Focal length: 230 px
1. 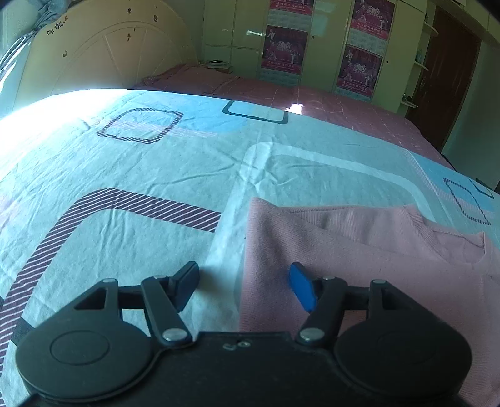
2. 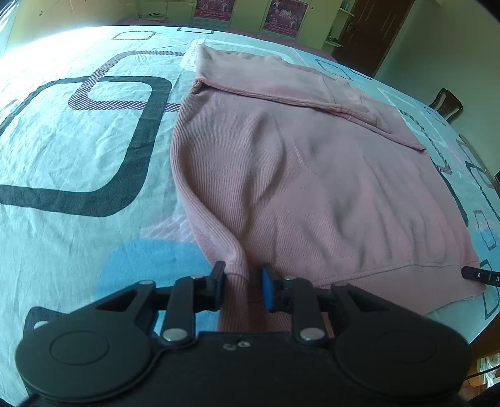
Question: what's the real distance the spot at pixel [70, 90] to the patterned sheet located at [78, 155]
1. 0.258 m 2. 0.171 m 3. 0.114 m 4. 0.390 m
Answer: 2. 0.171 m

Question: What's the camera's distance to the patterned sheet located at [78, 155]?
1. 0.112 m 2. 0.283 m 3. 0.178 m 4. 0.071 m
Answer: 3. 0.178 m

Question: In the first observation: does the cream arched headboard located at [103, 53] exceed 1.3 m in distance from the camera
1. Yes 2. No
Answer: 2. No

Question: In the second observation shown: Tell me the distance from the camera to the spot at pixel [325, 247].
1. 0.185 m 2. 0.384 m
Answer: 1. 0.185 m

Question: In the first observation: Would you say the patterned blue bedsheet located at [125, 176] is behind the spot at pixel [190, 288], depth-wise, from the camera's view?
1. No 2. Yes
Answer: 2. Yes

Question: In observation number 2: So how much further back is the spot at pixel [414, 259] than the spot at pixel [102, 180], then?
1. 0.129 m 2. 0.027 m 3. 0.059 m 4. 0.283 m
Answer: 2. 0.027 m

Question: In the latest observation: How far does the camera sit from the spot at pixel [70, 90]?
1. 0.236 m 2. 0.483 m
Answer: 1. 0.236 m

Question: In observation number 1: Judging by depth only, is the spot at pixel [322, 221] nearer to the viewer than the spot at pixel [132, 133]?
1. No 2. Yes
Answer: 2. Yes

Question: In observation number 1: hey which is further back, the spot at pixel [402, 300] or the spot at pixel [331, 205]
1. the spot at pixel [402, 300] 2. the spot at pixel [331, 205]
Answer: 2. the spot at pixel [331, 205]

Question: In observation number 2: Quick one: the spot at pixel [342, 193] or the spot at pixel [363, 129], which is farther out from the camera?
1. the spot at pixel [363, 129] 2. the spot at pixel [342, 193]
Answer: 1. the spot at pixel [363, 129]

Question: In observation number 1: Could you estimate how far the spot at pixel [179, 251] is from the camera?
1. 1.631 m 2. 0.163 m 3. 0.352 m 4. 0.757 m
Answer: 2. 0.163 m

